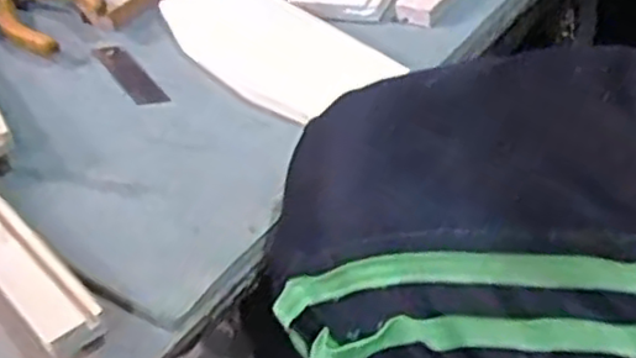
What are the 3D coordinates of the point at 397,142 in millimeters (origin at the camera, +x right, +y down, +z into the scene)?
(29, -13, 290)

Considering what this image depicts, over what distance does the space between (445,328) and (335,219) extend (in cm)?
5.7

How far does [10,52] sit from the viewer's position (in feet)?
1.673

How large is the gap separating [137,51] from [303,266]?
0.798 feet

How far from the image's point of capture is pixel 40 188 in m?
0.392

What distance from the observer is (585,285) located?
0.261 meters

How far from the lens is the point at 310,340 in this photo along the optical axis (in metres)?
0.309

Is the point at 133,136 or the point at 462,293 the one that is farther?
the point at 133,136

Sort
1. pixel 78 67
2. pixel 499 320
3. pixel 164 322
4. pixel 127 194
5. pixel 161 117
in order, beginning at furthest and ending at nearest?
pixel 78 67, pixel 161 117, pixel 127 194, pixel 164 322, pixel 499 320

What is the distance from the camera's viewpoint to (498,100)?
28.9 cm

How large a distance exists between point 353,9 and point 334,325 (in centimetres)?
25.0

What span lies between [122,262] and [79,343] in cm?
4.6

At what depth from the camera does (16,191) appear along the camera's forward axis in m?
0.392

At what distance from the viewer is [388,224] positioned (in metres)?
0.281

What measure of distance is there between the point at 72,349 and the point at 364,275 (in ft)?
0.384

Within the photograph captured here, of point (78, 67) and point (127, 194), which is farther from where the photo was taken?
point (78, 67)

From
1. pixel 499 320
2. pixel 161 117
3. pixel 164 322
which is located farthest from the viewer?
pixel 161 117

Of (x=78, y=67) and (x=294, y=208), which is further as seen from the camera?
(x=78, y=67)

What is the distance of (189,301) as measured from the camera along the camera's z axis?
0.328 m

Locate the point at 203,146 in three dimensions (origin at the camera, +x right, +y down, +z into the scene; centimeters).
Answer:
(-5.7, -1.6, 40.1)

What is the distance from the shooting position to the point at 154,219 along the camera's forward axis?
1.202 ft

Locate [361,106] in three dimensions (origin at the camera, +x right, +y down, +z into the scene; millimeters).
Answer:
(18, -30, 329)

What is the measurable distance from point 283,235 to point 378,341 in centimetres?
6.8
